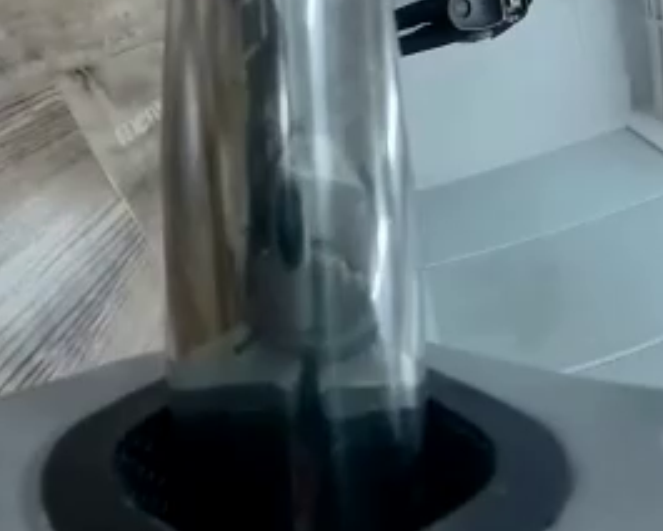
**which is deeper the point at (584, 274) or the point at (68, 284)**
The point at (584, 274).

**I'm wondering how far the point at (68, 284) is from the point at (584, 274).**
2748 mm.

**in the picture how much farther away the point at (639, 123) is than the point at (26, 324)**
2809 mm.

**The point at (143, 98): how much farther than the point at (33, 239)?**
110 mm.

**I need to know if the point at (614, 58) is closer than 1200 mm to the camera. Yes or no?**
No.

